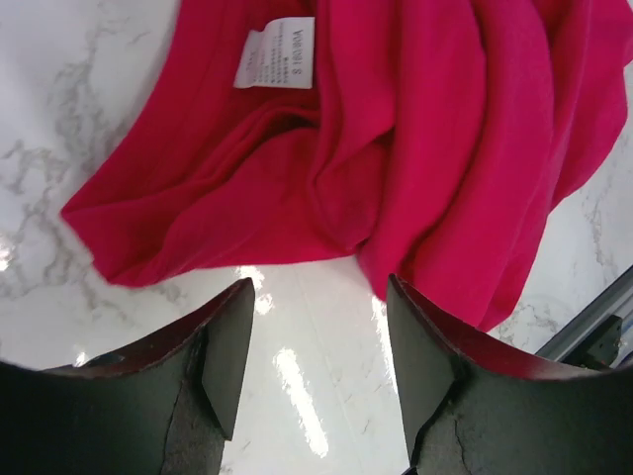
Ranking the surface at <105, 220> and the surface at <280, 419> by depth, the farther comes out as the surface at <280, 419>.
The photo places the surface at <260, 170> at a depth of 6.5 inches.
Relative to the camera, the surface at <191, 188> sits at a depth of 6.2 inches.
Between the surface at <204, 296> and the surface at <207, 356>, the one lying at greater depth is the surface at <204, 296>.
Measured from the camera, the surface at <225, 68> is 6.3 inches away.
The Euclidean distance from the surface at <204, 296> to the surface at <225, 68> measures 4.0 inches.
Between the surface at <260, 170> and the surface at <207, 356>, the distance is 3.7 inches.
